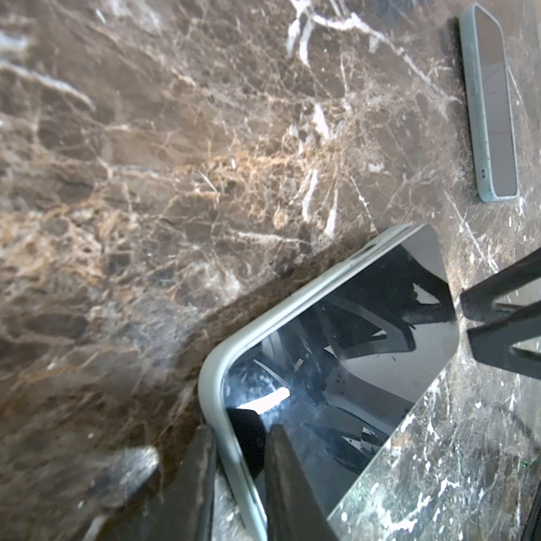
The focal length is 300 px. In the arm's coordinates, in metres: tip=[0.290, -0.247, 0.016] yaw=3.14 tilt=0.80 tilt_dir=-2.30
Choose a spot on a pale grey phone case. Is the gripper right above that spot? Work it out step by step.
Pale grey phone case: pixel (216, 374)
Going straight down, the gripper lands at: (236, 446)
Offset right in the image ≈ -0.008 m
Offset up in the image ≈ 0.021 m
Image right, in the arm's axes = (cos(yaw), sin(yaw)) = (cos(3.14), sin(3.14)) = (-1.000, 0.002)
Image up, in the arm's axes = (-sin(yaw), cos(yaw)) = (-0.002, -1.000)
Move = offset right × image right + offset up × image up = -0.008 × (-1.000, 0.002) + 0.021 × (-0.002, -1.000) = (0.008, -0.021) m
Goal = tip + move = (0.290, -0.247) + (0.008, -0.021) = (0.298, -0.268) m
Distance to move = √(0.008² + (-0.021)²) = 0.022 m
Lined up (within 0.02 m)? 0.022 ≥ 0.02, so no
